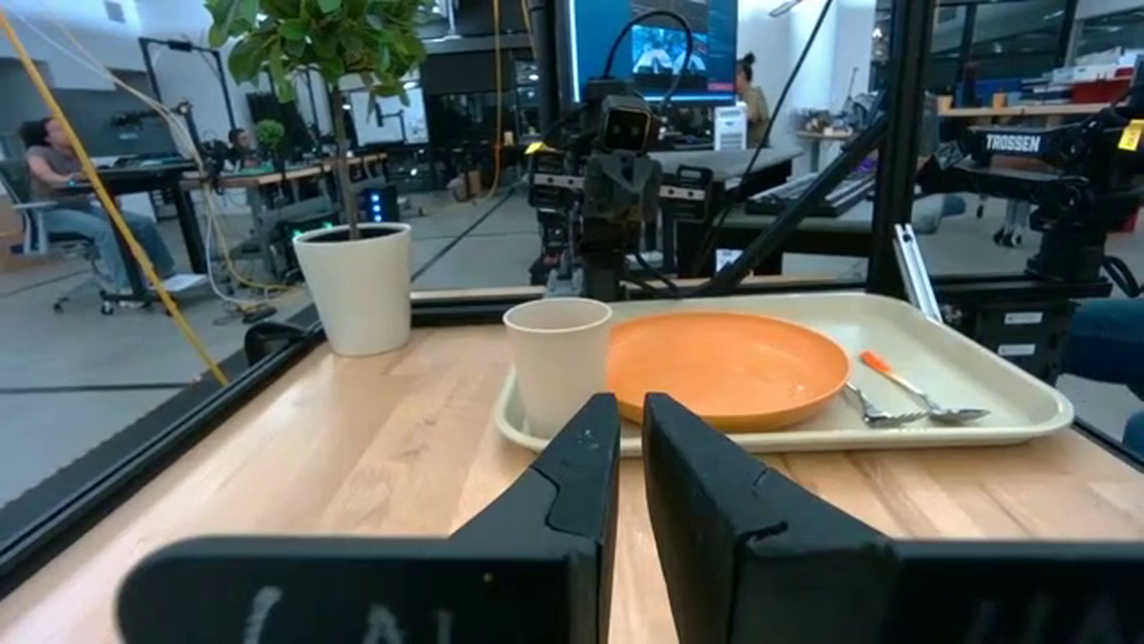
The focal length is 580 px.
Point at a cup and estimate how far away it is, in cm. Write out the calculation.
Location: (574, 340)
Edge pixels: (515, 368), (605, 368)
Size in the image = 605 − 515 = 90 px
Physical size ≈ 6.7 cm
Distance from the camera = focal length × physical size / size in the image = 580 × 6.7 / 90 = 43.2 cm
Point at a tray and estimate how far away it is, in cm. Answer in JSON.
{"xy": [935, 356], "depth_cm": 57.4}
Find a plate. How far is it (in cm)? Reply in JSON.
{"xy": [748, 367], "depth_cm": 56.4}
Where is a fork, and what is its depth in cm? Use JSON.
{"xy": [883, 421], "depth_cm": 45.9}
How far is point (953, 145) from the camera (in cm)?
95.2
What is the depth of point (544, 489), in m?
0.068
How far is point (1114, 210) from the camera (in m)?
0.718
